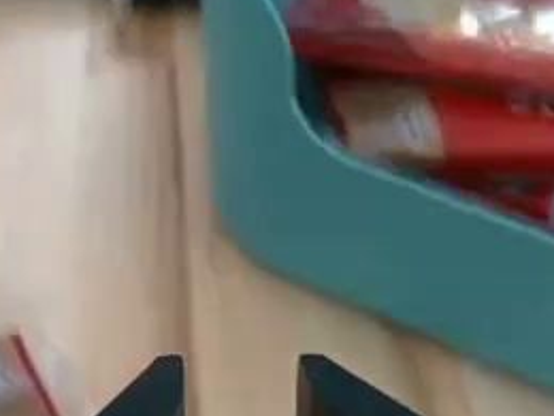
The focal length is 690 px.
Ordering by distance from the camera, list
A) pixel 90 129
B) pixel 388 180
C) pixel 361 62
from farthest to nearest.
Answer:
pixel 90 129 → pixel 361 62 → pixel 388 180

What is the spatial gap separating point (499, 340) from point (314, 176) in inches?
3.33

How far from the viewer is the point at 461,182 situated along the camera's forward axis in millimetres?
220

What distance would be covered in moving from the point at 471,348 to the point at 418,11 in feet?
0.37

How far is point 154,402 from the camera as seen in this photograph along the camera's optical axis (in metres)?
0.08

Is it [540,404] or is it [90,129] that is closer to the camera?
[540,404]

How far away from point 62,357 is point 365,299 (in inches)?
4.22

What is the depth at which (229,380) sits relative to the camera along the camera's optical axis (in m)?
0.23

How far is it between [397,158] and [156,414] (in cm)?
14.4

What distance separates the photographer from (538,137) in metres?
0.21

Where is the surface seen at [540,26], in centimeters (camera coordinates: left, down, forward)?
(-8.1, -5.6, 23.3)

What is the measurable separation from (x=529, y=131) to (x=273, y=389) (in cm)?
11.1

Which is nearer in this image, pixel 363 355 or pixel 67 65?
pixel 363 355

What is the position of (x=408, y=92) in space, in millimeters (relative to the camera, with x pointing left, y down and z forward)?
(-39, -34, 220)

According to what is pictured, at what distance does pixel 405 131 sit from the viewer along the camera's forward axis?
0.692 ft

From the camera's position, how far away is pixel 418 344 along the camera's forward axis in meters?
0.25

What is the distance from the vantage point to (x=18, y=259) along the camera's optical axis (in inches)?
9.74

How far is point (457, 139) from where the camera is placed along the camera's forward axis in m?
0.21

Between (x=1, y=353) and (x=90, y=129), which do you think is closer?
(x=1, y=353)

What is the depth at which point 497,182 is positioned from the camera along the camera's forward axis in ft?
0.73

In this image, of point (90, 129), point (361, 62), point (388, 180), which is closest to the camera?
point (388, 180)

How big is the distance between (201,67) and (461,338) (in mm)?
188

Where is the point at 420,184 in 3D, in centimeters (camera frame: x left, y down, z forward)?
(-4.2, -0.7, 21.7)
